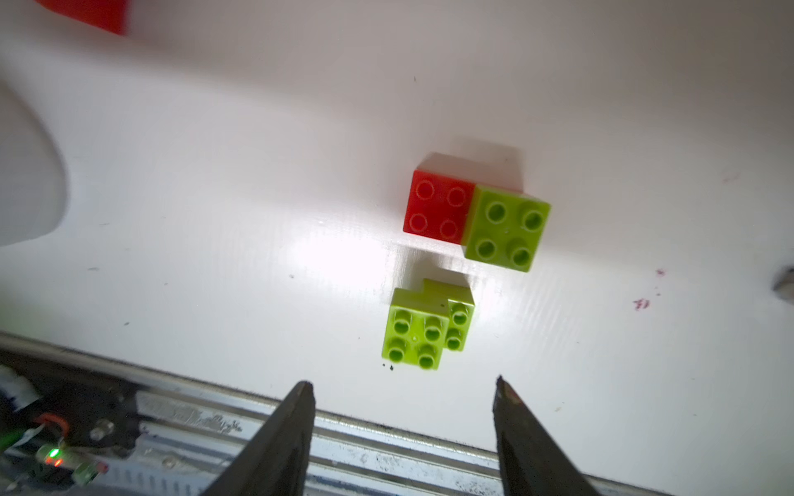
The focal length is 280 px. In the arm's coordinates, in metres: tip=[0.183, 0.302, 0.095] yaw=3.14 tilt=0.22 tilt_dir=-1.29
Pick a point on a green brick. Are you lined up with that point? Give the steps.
Green brick: pixel (507, 230)
Where the gripper would land: (411, 322)
Offset right in the picture ≈ 0.042 m
Offset up in the picture ≈ 0.047 m
Picture right, in the arm's axes = (cos(yaw), sin(yaw)) = (cos(3.14), sin(3.14)) = (-1.000, 0.002)
Picture up, in the arm's axes = (-sin(yaw), cos(yaw)) = (-0.002, -1.000)
Move = offset right · picture right + offset up · picture up = 0.042 · (-1.000, 0.002) + 0.047 · (-0.002, -1.000) = (-0.042, -0.047) m
New position = tip + move = (0.183, 0.302) + (-0.042, -0.047) = (0.141, 0.255) m
Distance to move = √((-0.042)² + (-0.047)²) = 0.063 m
Lined up (within 0.02 m)? 0.063 ≥ 0.02, so no
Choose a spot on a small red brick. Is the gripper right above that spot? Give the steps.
Small red brick: pixel (437, 207)
Where the gripper would land: (411, 322)
Offset right in the picture ≈ 0.012 m
Offset up in the picture ≈ 0.055 m
Picture right, in the arm's axes = (cos(yaw), sin(yaw)) = (cos(3.14), sin(3.14)) = (-1.000, 0.002)
Picture up, in the arm's axes = (-sin(yaw), cos(yaw)) = (-0.002, -1.000)
Move = offset right · picture right + offset up · picture up = 0.012 · (-1.000, 0.002) + 0.055 · (-0.002, -1.000) = (-0.012, -0.055) m
New position = tip + move = (0.183, 0.302) + (-0.012, -0.055) = (0.171, 0.247) m
Distance to move = √((-0.012)² + (-0.055)²) = 0.056 m
Lined up (within 0.02 m)? 0.056 ≥ 0.02, so no
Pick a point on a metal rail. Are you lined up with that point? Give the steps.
Metal rail: pixel (387, 451)
Where the gripper would land: (411, 322)
Offset right in the picture ≈ -0.019 m
Offset up in the picture ≈ -0.127 m
Picture right, in the arm's axes = (cos(yaw), sin(yaw)) = (cos(3.14), sin(3.14)) = (-1.000, 0.002)
Picture up, in the arm's axes = (-sin(yaw), cos(yaw)) = (-0.002, -1.000)
Move = offset right · picture right + offset up · picture up = -0.019 · (-1.000, 0.002) + (-0.127) · (-0.002, -1.000) = (0.019, 0.127) m
New position = tip + move = (0.183, 0.302) + (0.019, 0.127) = (0.202, 0.429) m
Distance to move = √(0.019² + 0.127²) = 0.128 m
Lined up (within 0.02 m)? 0.128 ≥ 0.02, so no
